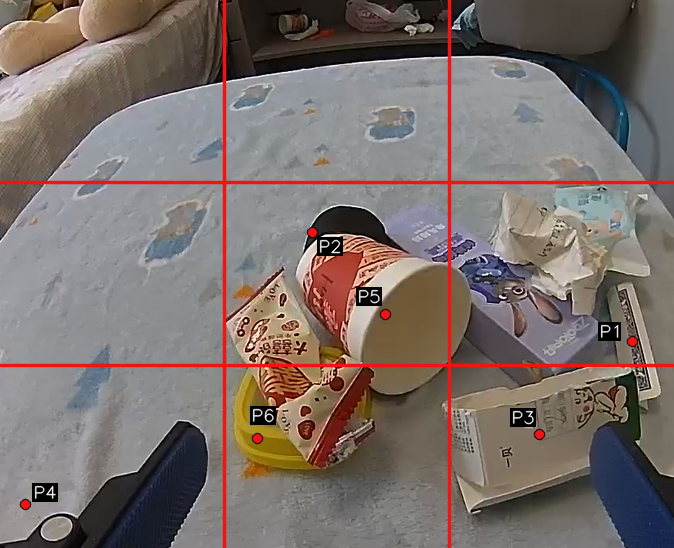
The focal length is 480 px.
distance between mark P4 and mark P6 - 0.168 metres.
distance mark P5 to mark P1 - 0.144 metres.
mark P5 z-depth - 0.209 metres.
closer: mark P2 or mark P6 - Mark P6.
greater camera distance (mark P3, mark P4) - Mark P4.
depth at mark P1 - 0.226 metres.
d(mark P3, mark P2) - 0.174 metres.
